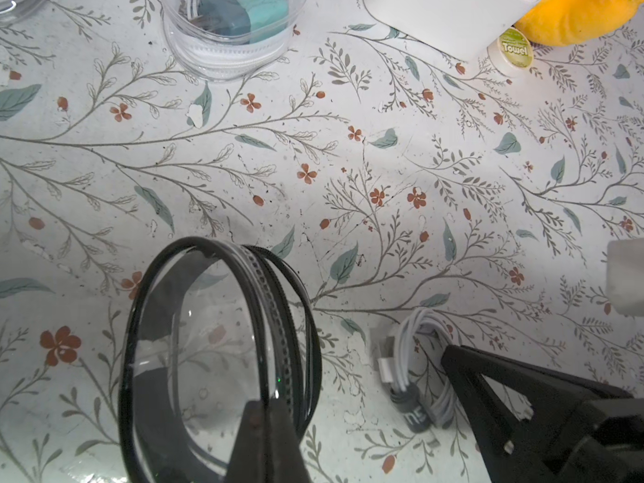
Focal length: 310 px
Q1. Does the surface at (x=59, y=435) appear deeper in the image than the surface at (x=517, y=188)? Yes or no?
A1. No.

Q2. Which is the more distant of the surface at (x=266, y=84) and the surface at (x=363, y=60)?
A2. The surface at (x=363, y=60).

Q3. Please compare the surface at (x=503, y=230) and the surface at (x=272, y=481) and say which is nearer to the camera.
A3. The surface at (x=272, y=481).

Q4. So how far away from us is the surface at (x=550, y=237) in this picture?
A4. ~314 mm.

